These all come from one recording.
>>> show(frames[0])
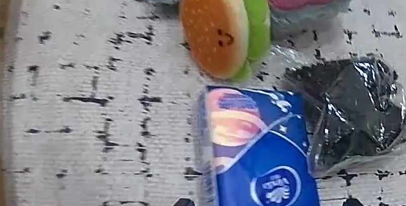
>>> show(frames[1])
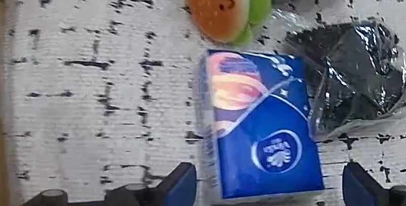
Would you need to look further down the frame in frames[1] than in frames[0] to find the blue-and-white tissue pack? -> No
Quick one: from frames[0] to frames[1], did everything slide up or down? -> Up
